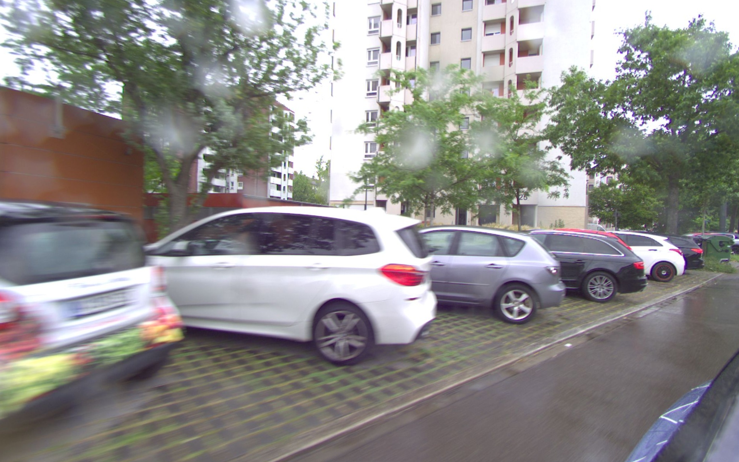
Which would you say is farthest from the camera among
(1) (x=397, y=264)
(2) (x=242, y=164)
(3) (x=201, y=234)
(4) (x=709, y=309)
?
(2) (x=242, y=164)

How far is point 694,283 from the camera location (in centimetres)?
1154

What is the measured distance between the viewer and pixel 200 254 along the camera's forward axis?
4.43 m

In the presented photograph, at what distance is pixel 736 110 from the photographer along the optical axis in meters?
12.7

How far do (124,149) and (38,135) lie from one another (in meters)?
2.05

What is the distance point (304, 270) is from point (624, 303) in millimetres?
7074

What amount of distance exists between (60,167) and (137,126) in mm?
1878

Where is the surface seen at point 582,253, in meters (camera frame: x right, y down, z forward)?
(4.54, 0.46, 8.24)

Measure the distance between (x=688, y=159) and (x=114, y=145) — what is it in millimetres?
20067

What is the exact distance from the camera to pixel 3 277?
2234 mm

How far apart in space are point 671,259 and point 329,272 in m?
12.6

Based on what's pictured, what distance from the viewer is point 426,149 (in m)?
13.5

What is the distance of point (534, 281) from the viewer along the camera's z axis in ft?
19.5

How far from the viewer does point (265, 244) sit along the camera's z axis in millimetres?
4573

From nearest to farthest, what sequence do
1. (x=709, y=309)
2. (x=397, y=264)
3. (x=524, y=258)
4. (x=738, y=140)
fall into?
1. (x=397, y=264)
2. (x=524, y=258)
3. (x=709, y=309)
4. (x=738, y=140)

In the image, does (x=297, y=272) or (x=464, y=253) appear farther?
(x=464, y=253)

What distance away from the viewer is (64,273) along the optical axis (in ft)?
8.11

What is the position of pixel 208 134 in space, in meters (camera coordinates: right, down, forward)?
(-3.92, -2.25, 9.23)

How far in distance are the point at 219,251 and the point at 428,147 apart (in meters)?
10.4

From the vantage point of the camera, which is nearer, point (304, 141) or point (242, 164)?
point (304, 141)

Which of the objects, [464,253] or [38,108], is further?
[38,108]

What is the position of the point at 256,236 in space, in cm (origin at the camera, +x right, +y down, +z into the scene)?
(-129, 6, 437)

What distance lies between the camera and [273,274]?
165 inches
